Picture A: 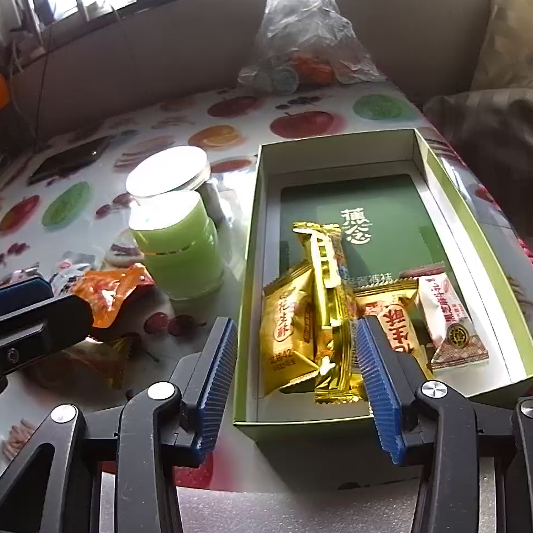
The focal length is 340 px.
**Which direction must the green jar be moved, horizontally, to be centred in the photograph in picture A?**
right

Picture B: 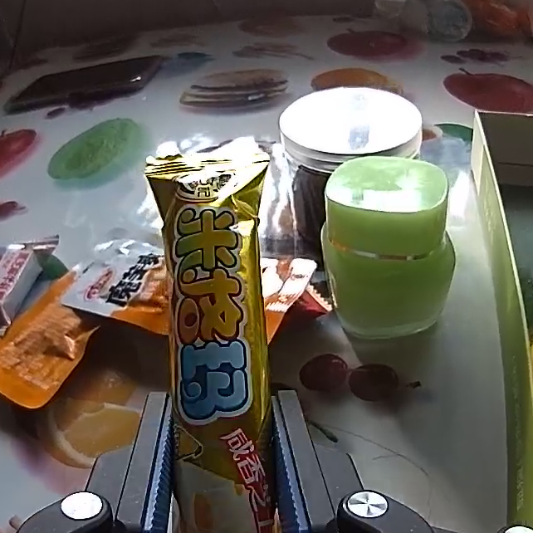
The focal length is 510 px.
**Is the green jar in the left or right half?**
right

